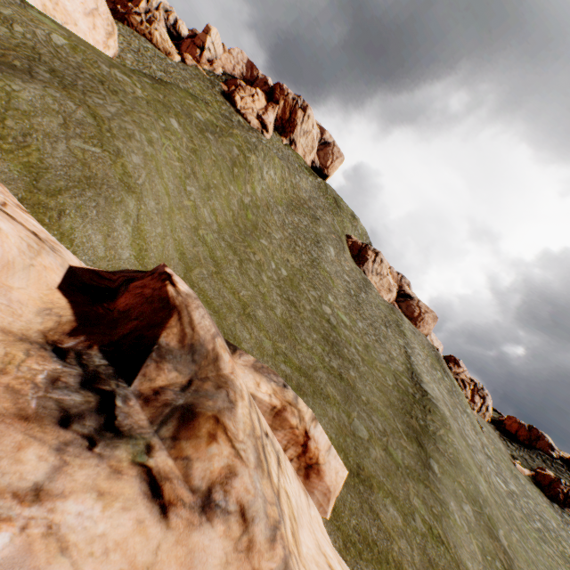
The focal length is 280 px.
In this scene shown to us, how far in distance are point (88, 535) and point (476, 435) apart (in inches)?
1663

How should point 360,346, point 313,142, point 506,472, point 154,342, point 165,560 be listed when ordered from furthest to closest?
1. point 313,142
2. point 506,472
3. point 360,346
4. point 154,342
5. point 165,560

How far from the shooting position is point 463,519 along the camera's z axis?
53.2 feet

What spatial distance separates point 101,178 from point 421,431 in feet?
82.7

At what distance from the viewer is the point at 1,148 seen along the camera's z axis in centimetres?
905

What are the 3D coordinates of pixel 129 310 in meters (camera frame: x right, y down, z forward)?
(-4.39, 0.72, 8.05)

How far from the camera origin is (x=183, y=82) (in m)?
47.5

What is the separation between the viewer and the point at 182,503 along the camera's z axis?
4.88 meters

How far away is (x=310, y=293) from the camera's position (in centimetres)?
2803

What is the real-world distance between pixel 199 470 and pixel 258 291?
15.5m

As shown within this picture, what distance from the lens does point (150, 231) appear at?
13.0 m

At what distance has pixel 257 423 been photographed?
8.01 meters

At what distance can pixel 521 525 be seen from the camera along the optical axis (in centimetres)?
2361

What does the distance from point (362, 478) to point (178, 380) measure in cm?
1093

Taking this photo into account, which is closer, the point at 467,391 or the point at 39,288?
the point at 39,288

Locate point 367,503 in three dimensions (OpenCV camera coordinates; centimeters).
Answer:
(350, 930, 1212)

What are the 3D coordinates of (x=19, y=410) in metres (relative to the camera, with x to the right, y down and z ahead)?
(-4.08, 1.92, 4.37)

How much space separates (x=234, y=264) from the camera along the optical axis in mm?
20172

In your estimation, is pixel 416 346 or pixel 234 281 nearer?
pixel 234 281

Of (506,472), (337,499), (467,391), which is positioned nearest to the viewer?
(337,499)

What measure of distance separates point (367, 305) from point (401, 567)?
104 ft

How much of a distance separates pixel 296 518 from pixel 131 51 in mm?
55636
